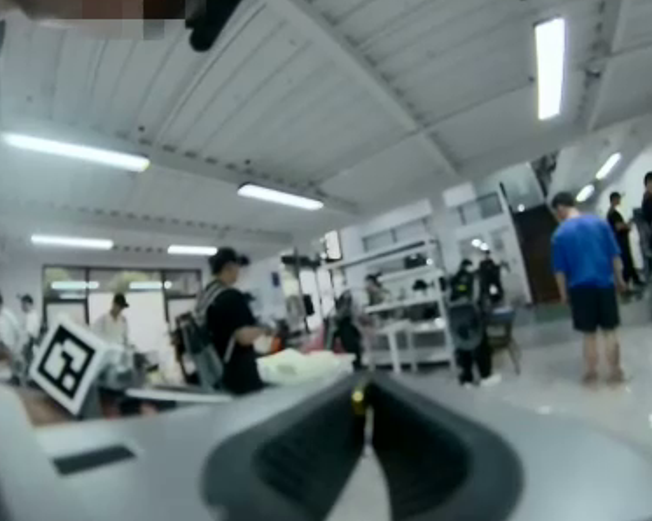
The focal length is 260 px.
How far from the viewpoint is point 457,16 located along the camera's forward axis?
4.132 ft

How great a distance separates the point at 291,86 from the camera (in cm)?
194.0

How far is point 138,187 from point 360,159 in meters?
2.886

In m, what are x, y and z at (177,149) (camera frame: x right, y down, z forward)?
(-1.584, -1.126, 2.500)

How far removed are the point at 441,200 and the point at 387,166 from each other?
108.3 centimetres

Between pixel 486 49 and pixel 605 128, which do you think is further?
pixel 605 128

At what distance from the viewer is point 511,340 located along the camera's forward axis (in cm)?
252.9

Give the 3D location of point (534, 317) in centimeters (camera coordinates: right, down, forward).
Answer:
(330.3, 97.6, 338.3)

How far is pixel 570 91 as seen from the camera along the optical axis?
71.90 inches

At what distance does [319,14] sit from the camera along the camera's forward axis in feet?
4.203

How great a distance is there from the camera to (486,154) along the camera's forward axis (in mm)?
3303

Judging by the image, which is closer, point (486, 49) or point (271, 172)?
point (486, 49)

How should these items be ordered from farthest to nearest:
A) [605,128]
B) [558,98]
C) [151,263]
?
1. [151,263]
2. [605,128]
3. [558,98]

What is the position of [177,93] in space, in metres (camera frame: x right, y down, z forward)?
(-1.250, -1.314, 1.808)

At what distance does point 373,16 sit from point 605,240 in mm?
2402

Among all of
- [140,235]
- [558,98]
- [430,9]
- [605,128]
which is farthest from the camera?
[140,235]

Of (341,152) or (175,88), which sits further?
(341,152)

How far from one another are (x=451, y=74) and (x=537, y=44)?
0.898 metres

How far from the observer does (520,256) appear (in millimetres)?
4526

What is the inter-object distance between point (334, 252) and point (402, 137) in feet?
11.393

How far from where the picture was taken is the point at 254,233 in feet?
17.527

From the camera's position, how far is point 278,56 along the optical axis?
1.632 meters

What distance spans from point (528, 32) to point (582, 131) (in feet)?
6.883
